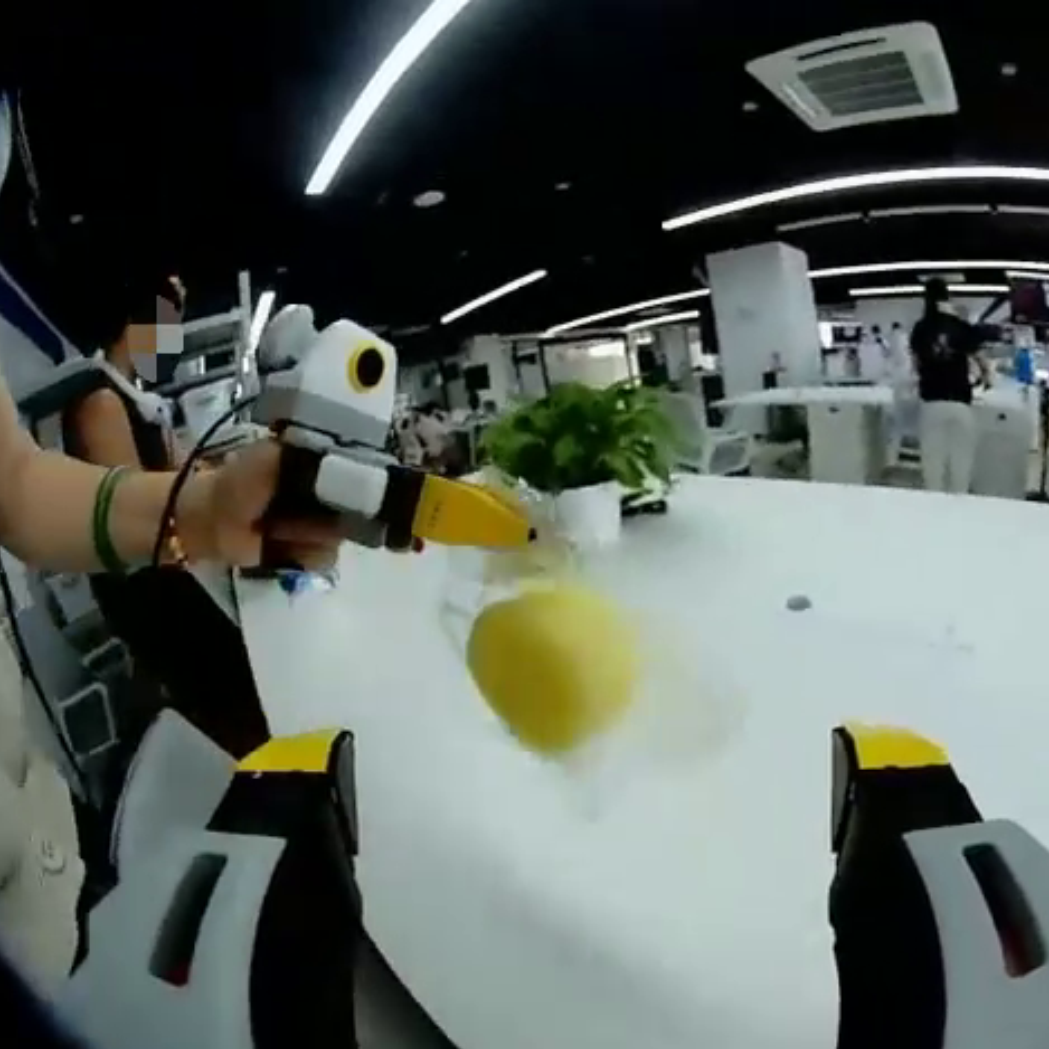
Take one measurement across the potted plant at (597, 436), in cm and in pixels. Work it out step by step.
True span ≈ 27.3 cm
Opposite edges: (546, 490), (645, 387)
Span in pixels = sqrt((645 - 546)^2 + (490 - 387)^2) = 143 px
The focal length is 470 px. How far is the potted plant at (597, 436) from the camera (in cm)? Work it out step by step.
Distance = focal length * true span / span in pixels = 470 * 27.3 / 143 = 89.7 cm
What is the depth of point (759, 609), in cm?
59.4
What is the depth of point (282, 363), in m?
0.21
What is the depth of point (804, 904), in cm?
21.2
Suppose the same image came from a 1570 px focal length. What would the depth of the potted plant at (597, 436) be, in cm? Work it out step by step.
Distance = focal length * true span / span in pixels = 1570 * 27.3 / 143 = 299.7 cm
